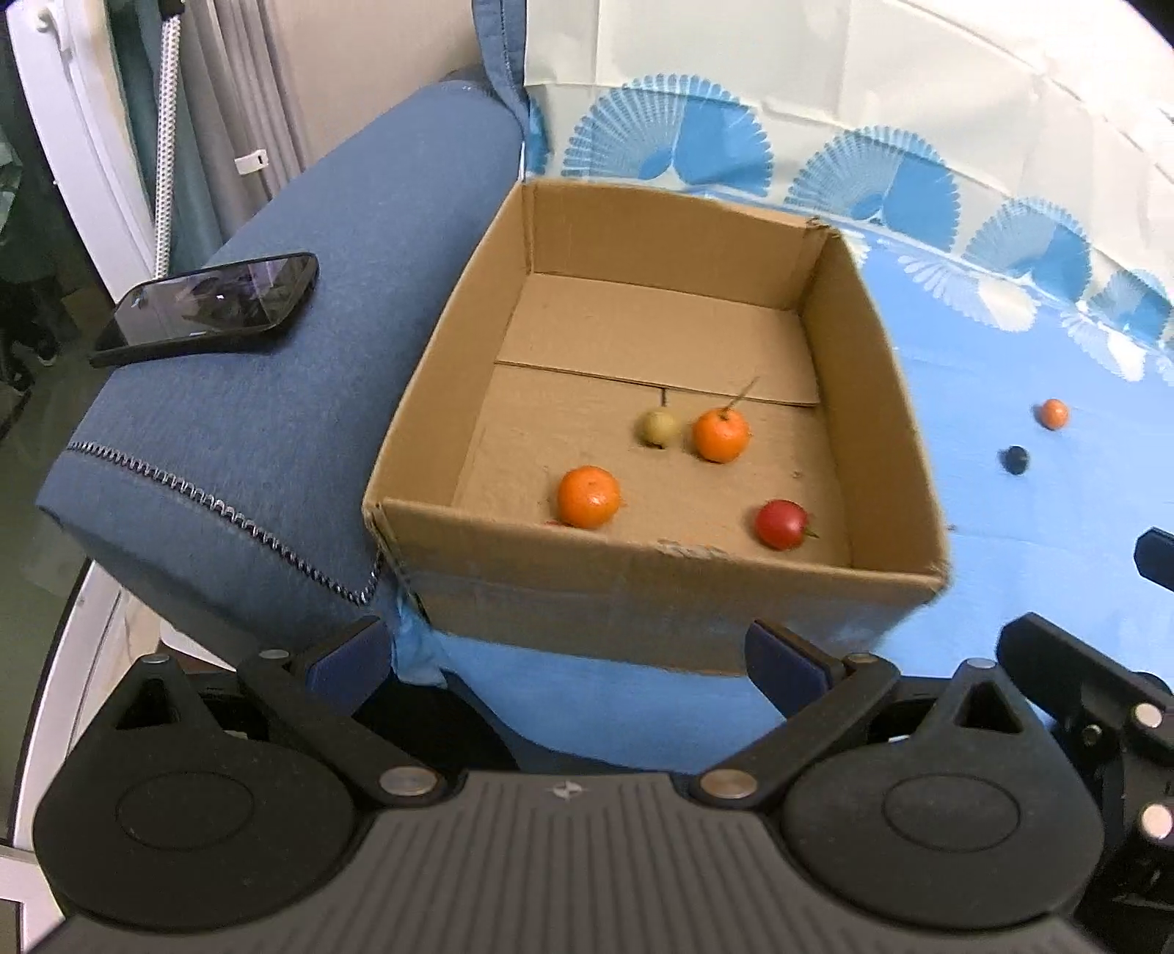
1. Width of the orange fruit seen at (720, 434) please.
4 cm
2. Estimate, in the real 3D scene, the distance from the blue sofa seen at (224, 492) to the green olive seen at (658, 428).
27 cm
